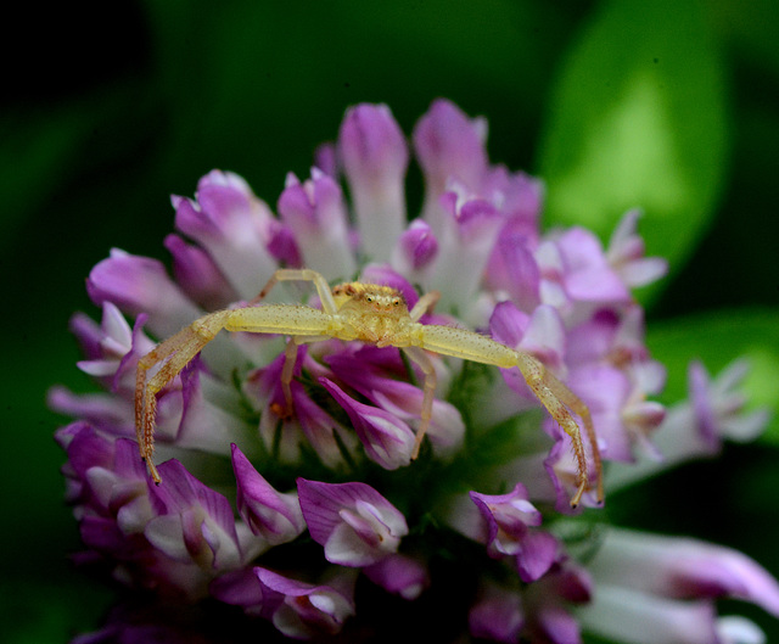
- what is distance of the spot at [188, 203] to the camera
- about 2 inches
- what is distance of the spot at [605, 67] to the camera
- about 2 inches
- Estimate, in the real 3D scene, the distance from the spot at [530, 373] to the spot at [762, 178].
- about 1 inch
